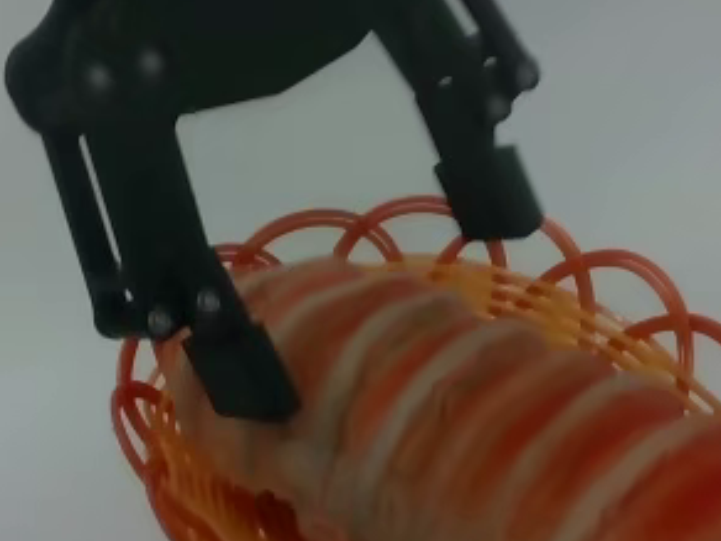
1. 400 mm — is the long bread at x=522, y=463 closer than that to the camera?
Yes
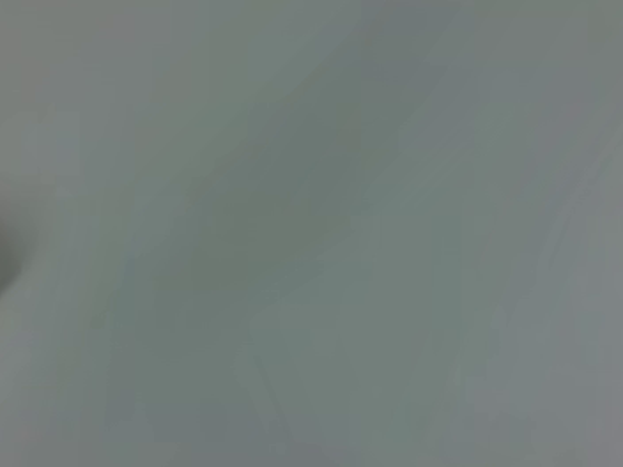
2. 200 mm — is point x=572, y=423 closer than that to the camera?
No
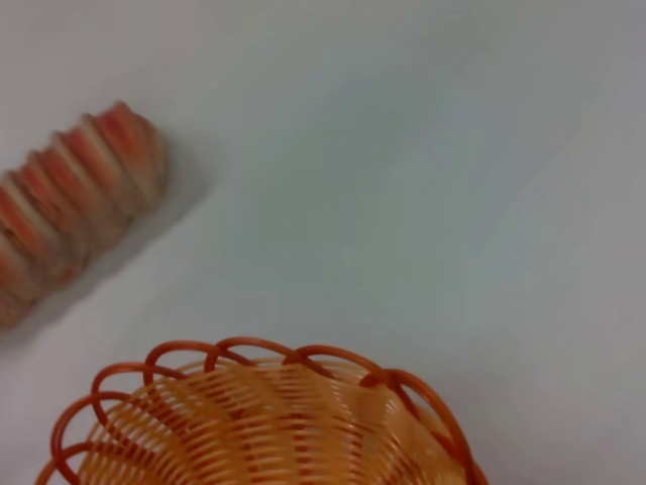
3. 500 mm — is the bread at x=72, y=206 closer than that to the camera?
Yes
